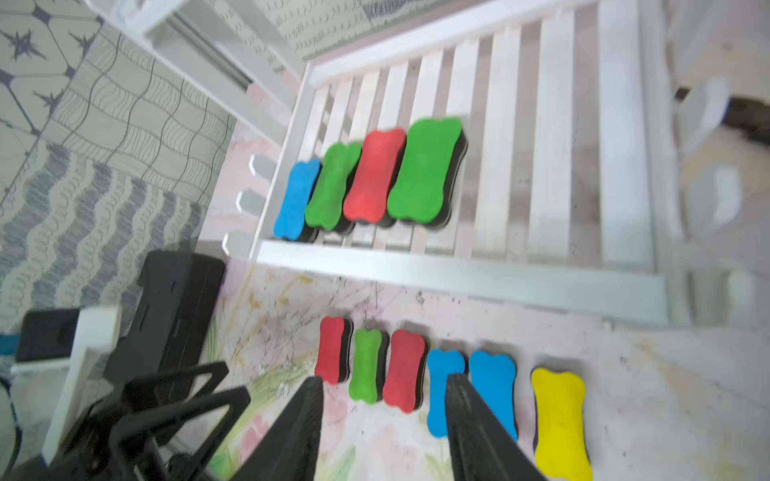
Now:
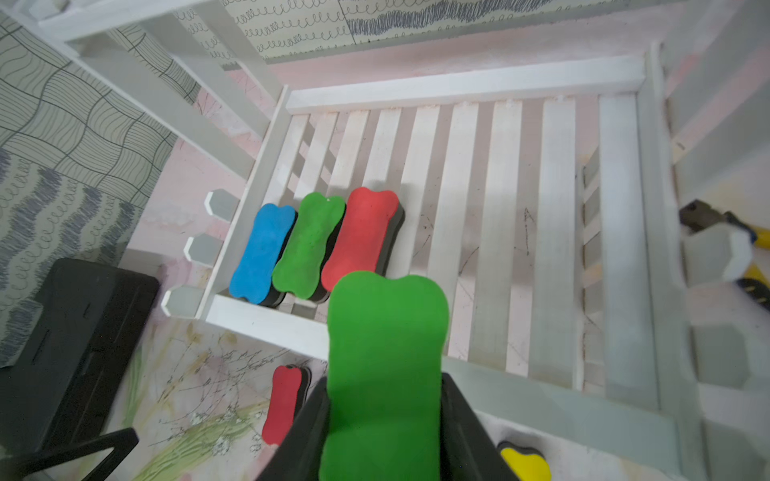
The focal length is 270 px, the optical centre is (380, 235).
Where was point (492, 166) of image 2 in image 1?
[491, 91]
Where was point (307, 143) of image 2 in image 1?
[328, 112]
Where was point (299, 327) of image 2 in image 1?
[329, 253]
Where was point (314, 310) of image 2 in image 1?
[341, 242]
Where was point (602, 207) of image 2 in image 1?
[600, 104]
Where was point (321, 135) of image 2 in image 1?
[340, 101]
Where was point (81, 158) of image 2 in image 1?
[159, 168]
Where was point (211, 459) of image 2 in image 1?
[275, 400]
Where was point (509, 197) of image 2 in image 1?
[508, 115]
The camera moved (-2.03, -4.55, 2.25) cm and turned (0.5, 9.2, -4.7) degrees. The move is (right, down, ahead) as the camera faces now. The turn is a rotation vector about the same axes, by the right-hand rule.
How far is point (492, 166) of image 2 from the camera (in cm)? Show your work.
Match in image 1: (491, 91)
Lens distortion: small, but non-square pixels can throw off triangulation
Estimated depth ≈ 18.4 cm
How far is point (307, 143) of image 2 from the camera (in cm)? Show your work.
Match in image 1: (328, 112)
Lens distortion: small, but non-square pixels can throw off triangulation
Estimated depth ≈ 25.9 cm
